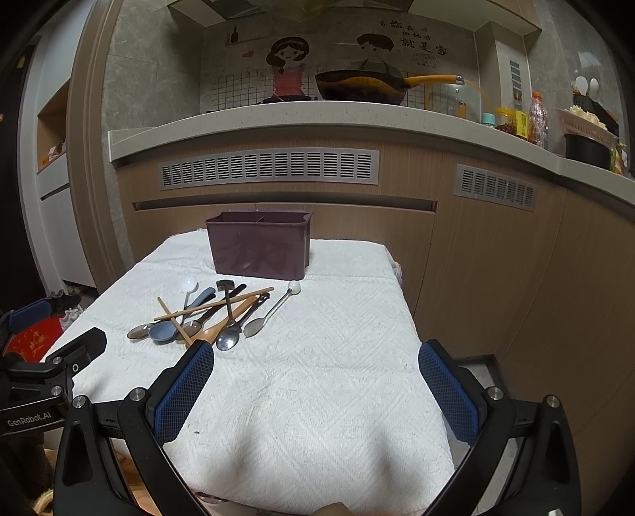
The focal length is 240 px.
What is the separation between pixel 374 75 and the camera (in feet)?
1.68

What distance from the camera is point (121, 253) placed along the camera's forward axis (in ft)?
2.04

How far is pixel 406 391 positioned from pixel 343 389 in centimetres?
6.9

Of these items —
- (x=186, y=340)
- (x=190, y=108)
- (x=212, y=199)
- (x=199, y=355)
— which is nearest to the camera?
(x=199, y=355)

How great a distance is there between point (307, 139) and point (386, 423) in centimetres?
52.9

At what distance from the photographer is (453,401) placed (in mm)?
70

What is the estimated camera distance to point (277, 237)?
390mm

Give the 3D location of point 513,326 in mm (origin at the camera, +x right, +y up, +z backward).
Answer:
(690, -200, -629)

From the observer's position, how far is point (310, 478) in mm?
147

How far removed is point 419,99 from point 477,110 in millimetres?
302

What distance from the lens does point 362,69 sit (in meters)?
0.79

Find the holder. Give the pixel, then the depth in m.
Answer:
(260, 246), 0.401 m

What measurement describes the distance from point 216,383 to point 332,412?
0.422 feet

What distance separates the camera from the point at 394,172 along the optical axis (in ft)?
1.63

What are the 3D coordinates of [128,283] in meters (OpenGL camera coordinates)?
(-0.394, -0.030, -0.402)

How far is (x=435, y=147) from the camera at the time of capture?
454mm

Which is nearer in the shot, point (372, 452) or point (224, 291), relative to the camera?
point (372, 452)

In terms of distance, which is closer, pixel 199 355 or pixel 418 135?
pixel 199 355
